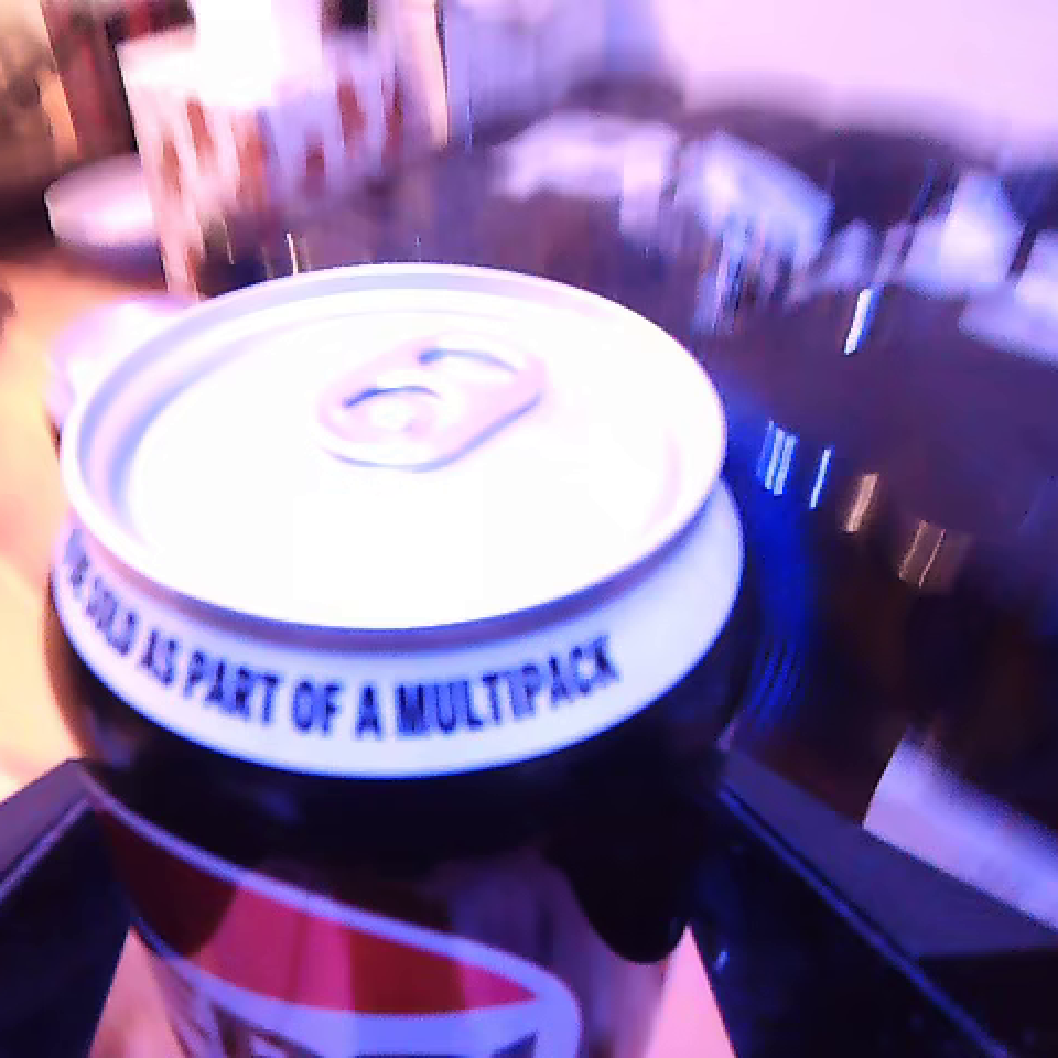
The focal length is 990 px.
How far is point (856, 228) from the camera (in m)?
0.312
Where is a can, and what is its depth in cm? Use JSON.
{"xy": [400, 638], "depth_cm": 6.6}
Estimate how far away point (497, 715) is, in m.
0.068
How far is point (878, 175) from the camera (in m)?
0.342
